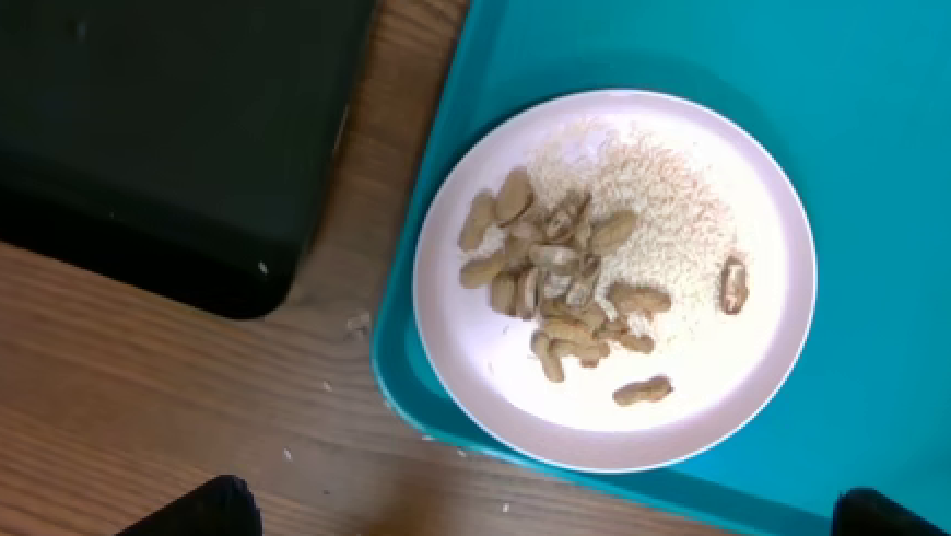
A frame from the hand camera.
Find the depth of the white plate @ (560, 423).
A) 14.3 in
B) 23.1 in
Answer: A
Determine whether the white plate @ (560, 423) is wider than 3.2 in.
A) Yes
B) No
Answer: A
